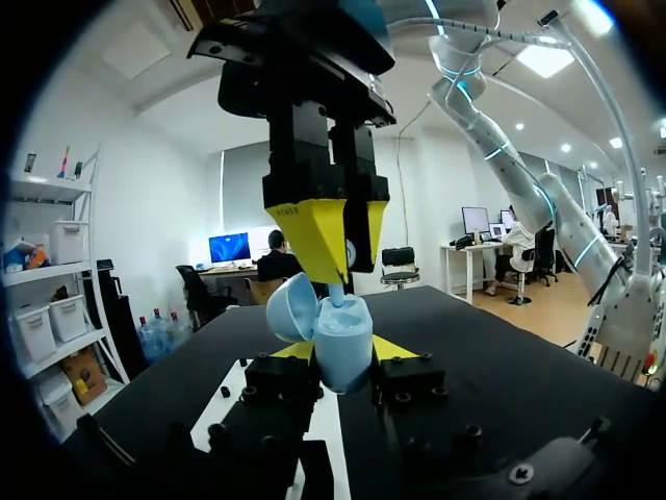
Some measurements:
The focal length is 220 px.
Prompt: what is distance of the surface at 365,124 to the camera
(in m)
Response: 0.11

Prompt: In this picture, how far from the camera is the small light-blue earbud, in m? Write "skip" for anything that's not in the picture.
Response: 0.09

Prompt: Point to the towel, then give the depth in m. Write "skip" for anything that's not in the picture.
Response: skip

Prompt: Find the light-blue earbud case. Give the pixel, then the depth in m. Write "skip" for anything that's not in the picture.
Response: 342,345, 0.08 metres

